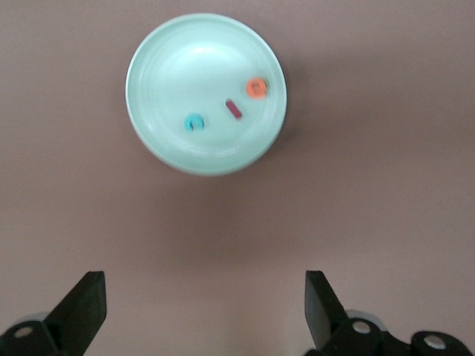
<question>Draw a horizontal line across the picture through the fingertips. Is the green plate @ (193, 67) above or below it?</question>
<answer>above</answer>
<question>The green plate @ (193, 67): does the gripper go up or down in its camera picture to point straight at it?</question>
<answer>up</answer>
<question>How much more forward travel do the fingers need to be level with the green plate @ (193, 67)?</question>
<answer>265 millimetres</answer>
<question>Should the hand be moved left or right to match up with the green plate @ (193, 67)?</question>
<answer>left</answer>
